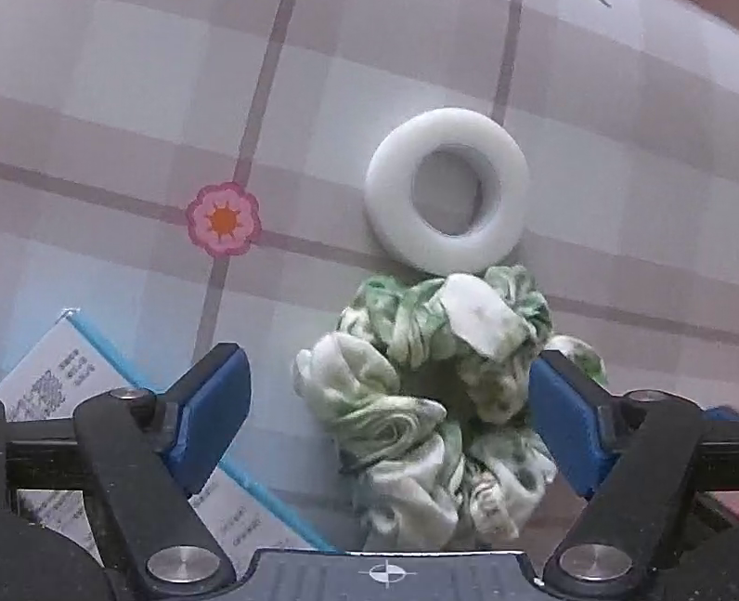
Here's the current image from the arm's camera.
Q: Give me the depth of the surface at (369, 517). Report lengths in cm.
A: 17.7 cm.
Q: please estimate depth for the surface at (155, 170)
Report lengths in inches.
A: 7.2 in.
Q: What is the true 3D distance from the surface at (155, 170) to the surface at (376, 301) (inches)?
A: 2.8 in.
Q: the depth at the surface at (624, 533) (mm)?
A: 65 mm.
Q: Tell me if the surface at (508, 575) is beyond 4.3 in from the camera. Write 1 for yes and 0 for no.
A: 0
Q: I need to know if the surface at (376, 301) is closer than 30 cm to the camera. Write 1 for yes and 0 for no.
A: 1
